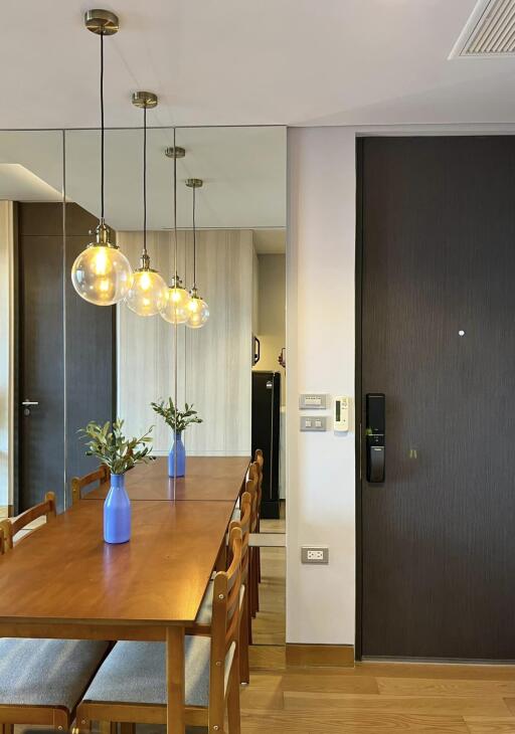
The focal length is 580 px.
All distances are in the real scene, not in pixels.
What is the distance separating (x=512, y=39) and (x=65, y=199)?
2055mm

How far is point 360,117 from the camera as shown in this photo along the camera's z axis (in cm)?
263

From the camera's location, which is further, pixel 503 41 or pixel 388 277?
pixel 388 277

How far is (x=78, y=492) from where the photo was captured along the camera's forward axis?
258 cm

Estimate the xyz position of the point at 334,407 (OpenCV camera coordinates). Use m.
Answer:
(0.37, 0.20, 2.75)

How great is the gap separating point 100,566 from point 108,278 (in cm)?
94

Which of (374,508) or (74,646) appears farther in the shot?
(374,508)

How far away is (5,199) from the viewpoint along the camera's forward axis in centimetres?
290

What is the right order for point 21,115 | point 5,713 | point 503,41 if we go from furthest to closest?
point 21,115, point 503,41, point 5,713

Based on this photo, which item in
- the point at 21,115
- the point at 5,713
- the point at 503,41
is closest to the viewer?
the point at 5,713

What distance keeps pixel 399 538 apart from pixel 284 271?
4.60ft

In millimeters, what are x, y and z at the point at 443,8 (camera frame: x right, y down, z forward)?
(574, -1109, 1778)

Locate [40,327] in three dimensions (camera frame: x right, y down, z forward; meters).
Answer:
(-1.09, -0.20, 2.90)

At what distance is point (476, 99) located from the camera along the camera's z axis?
2.43 meters

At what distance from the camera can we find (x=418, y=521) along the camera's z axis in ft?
9.11

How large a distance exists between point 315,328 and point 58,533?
144 centimetres

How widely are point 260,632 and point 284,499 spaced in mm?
680

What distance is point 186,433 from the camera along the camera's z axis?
287 cm

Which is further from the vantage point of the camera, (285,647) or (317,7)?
(285,647)

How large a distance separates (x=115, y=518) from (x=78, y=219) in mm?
1610

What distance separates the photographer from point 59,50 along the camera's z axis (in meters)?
2.02

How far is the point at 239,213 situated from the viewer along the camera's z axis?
2.85 metres

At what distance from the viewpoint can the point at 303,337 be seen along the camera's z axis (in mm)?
2762
